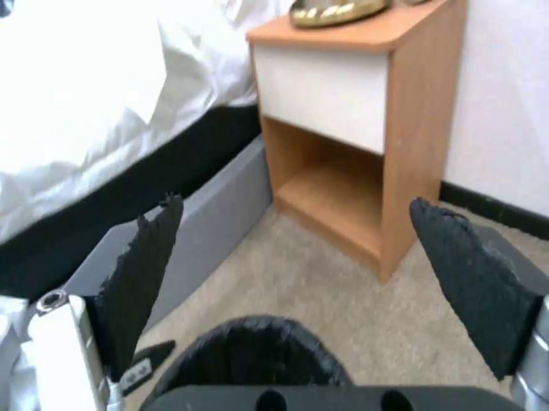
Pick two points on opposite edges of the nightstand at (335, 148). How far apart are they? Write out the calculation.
Physical size ≈ 49.7 cm
Edges: (267, 156), (447, 136)
Apparent size = √((447 - 267)² + (156 - 136)²) = 181 px
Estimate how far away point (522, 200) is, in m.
0.690
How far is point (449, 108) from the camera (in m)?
0.707
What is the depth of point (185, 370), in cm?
45.9
